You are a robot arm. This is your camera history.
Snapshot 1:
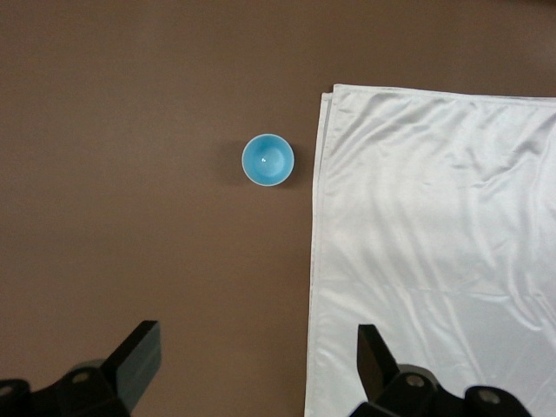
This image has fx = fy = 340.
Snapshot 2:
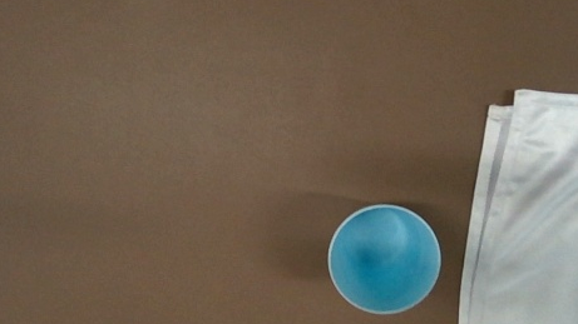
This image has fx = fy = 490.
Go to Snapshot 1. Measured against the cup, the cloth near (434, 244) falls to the right in the image.
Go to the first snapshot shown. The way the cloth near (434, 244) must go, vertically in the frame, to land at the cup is up.
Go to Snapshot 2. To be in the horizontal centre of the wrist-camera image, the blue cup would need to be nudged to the left.
